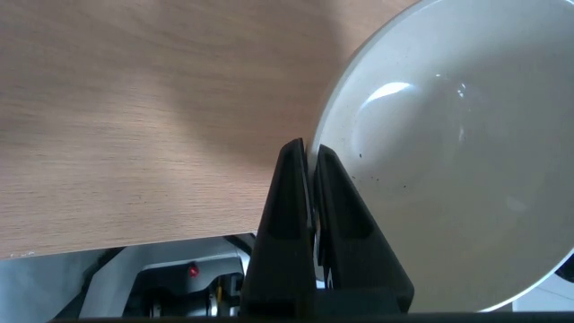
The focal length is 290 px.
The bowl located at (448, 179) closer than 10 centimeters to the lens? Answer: no
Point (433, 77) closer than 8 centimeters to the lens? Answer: no
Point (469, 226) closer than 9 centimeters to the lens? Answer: no
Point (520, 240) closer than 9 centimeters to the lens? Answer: no
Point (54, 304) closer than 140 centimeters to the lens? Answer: yes
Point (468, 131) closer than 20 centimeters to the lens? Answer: yes
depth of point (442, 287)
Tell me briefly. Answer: 14.9 centimeters or so.
